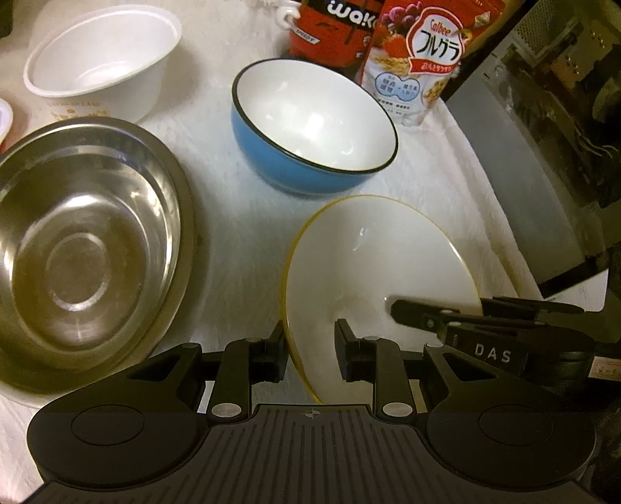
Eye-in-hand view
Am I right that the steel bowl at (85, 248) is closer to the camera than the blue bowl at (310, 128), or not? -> yes
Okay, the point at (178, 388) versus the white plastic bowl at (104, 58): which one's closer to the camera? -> the point at (178, 388)
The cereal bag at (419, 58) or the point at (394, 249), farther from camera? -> the cereal bag at (419, 58)
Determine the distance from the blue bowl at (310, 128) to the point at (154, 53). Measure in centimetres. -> 18.8 cm
